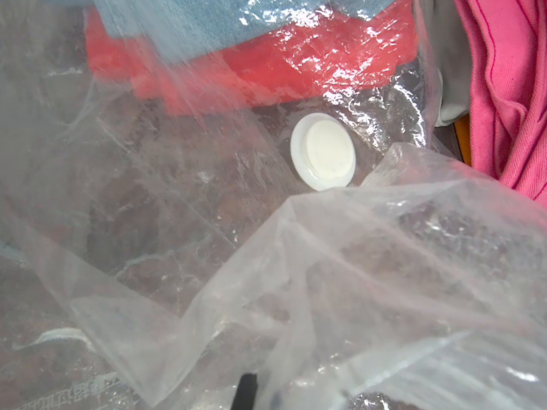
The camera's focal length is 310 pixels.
What is the distance between the camera and pixel (217, 3)?
Answer: 20.2 cm
Determine whether pixel (467, 72) is positioned at a distance of less than 60 cm from the camera. Return a boolean.
Answer: true
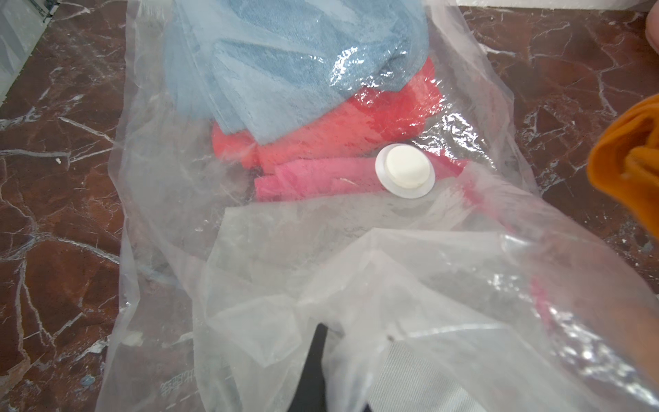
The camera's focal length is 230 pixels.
What is the distance between the camera and pixel (210, 47)?
Answer: 22.0 cm
Determine whether pixel (56, 379) is positioned at a distance of less than 10 cm from the camera. Return a boolean.
Answer: false
